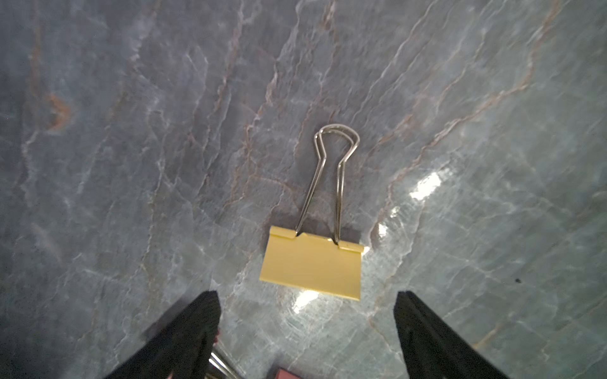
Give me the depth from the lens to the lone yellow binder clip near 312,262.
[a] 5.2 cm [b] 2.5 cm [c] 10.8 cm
c
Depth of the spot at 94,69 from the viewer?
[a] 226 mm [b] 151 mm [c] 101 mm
c
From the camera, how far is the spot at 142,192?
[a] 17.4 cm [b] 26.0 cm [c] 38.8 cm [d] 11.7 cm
d
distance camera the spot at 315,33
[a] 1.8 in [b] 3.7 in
b
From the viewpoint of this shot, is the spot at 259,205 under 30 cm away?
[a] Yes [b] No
a
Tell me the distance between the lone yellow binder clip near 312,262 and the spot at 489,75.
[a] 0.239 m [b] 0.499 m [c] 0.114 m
c
